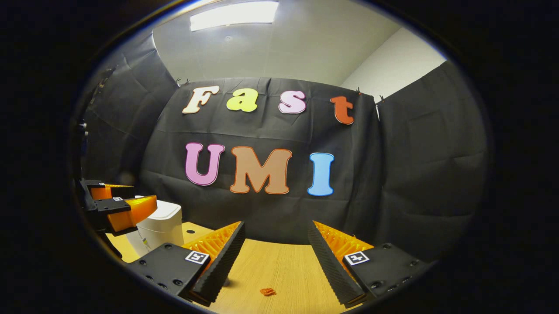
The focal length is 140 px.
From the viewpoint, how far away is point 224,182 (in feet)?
2.677

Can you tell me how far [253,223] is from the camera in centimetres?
77.7

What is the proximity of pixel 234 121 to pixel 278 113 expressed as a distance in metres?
0.290

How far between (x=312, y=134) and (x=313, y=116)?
0.492 ft

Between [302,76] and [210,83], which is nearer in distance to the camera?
[210,83]

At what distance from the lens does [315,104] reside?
0.836m

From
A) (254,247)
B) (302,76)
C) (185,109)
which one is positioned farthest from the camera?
(302,76)

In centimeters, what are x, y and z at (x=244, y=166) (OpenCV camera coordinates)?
(-17.1, -2.7, 81.2)

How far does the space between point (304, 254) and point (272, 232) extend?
0.796ft

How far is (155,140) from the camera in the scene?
786 mm

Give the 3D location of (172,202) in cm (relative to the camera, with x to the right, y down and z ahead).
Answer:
(-72.6, 25.6, 80.9)

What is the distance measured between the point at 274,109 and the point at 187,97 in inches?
30.26

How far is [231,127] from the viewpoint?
2.804 ft

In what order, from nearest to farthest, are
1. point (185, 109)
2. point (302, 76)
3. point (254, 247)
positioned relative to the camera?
point (254, 247) < point (185, 109) < point (302, 76)

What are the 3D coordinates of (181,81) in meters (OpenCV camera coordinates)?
(-1.581, -1.737, 1.592)

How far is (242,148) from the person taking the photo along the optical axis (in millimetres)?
825

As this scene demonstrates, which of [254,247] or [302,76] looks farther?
[302,76]

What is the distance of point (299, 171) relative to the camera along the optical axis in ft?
2.592

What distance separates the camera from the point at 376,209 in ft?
2.400

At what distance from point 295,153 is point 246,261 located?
0.682 metres

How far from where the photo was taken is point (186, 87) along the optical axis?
91.0 cm

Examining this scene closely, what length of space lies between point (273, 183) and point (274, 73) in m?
2.063

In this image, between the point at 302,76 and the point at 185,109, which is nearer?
the point at 185,109
